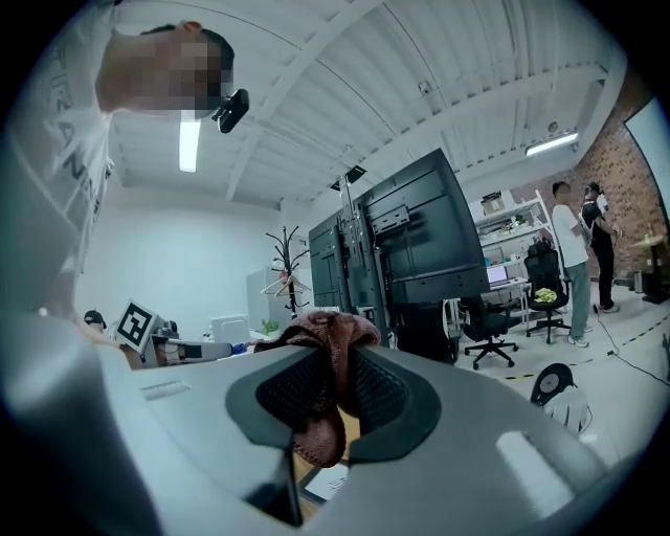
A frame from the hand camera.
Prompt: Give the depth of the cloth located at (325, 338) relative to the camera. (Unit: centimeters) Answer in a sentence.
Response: The cloth located at (325, 338) has a depth from the camera of 9.9 cm.

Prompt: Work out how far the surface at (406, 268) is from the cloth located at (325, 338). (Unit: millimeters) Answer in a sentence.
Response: The distance separating the surface at (406, 268) and the cloth located at (325, 338) is roughly 696 mm.

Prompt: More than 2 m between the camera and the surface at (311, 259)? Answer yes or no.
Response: no

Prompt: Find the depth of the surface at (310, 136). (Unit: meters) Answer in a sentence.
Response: Seen from the camera, the surface at (310, 136) lies at a depth of 1.568 m.

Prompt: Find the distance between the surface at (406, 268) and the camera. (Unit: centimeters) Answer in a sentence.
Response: The depth of the surface at (406, 268) is 70.8 cm.

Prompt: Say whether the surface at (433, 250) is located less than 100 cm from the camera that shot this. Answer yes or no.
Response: yes

